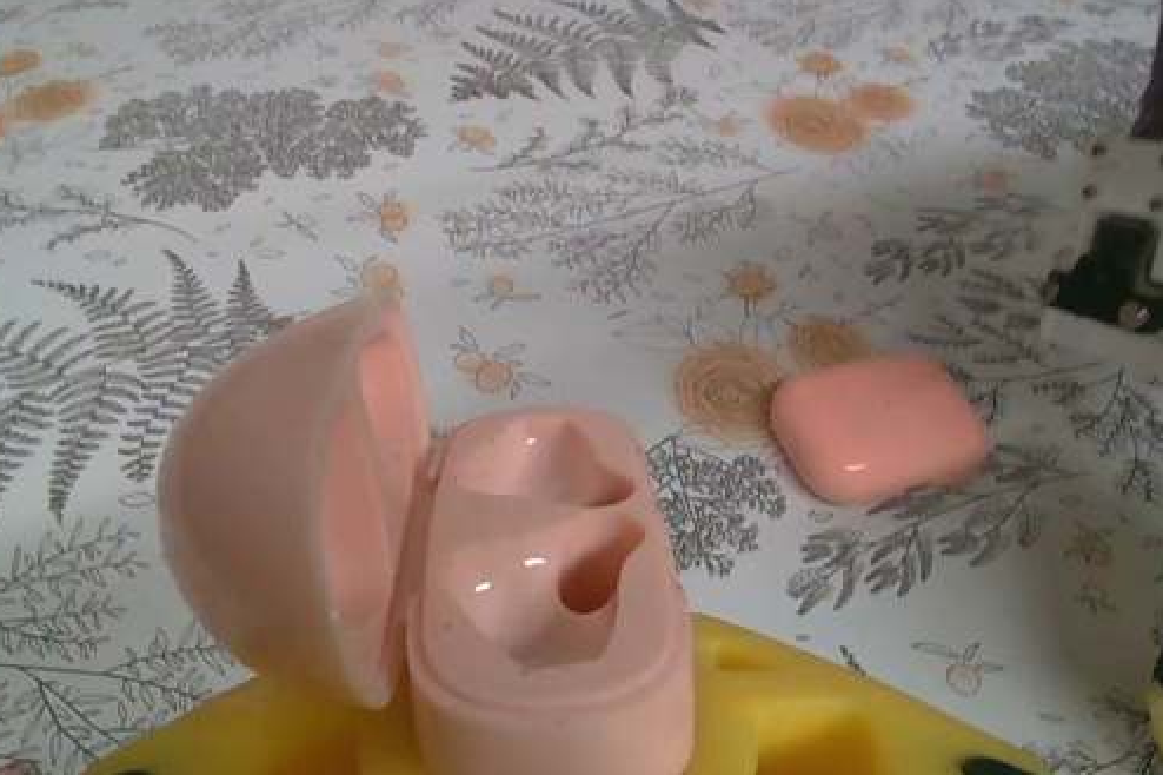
<question>Ignoring how they appear in the image, which is smaller: the coral-pink rounded block at (874, 429) or the lid?</question>
<answer>lid</answer>
<question>The coral-pink rounded block at (874, 429) stays put; if you carried the lid there, would you move it right or left across the image?</question>
<answer>right</answer>
<question>Which side is the pale-pink plastic charging case at (497, 561) on compared to the lid in the image, right or left?</question>
<answer>right</answer>
